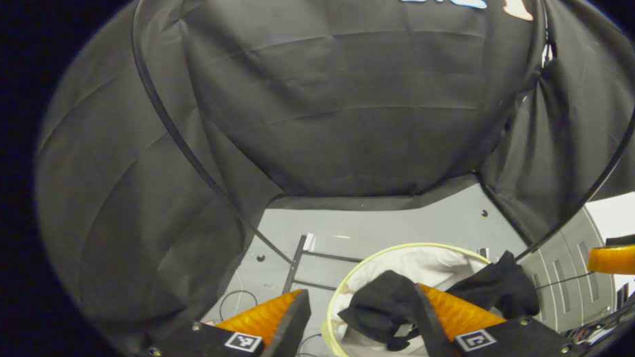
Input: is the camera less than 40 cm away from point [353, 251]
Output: no
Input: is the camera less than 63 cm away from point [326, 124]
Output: no
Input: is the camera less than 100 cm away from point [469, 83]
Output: yes
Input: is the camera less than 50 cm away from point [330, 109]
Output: no
